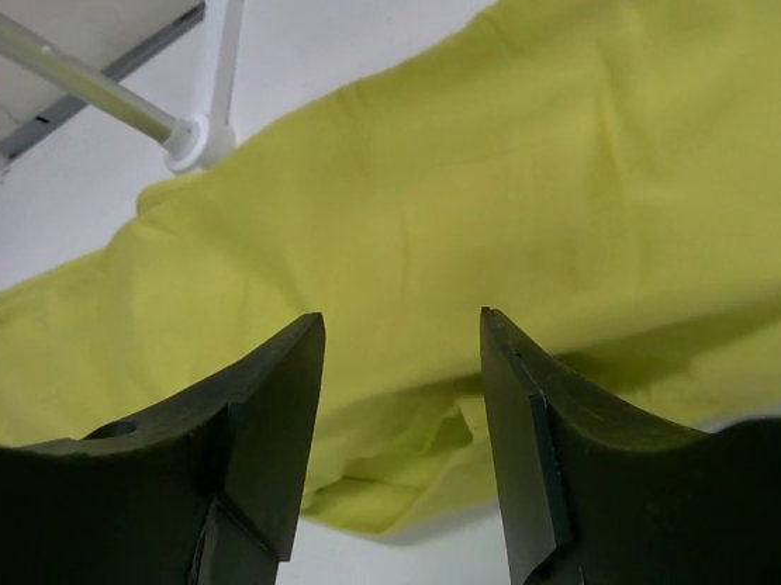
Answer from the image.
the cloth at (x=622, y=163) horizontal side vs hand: right
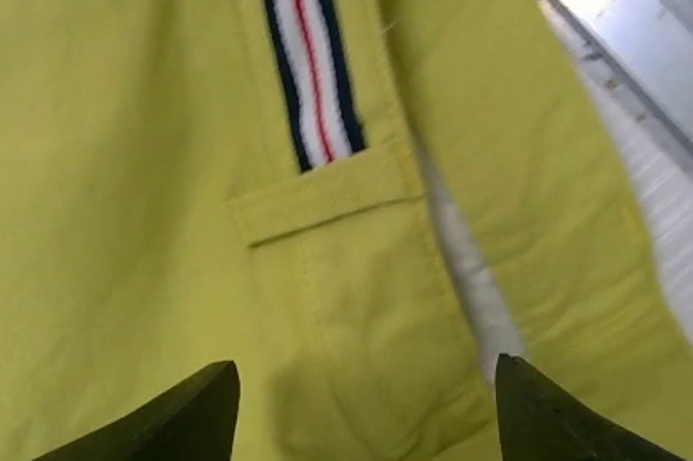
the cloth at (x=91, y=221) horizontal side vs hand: left
